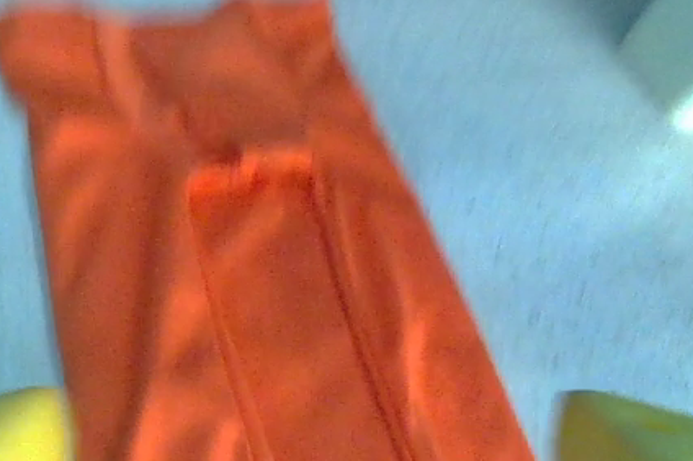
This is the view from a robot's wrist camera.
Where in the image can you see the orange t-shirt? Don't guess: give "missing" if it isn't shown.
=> (x=268, y=342)
